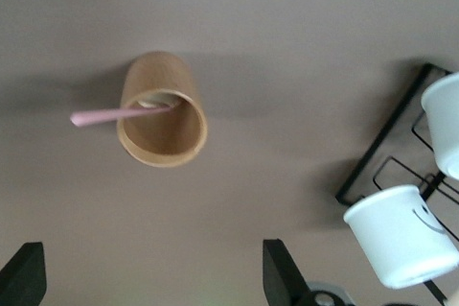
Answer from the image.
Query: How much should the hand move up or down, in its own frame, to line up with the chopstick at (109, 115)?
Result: 4.2 cm up.
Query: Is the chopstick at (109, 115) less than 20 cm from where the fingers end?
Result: Yes.
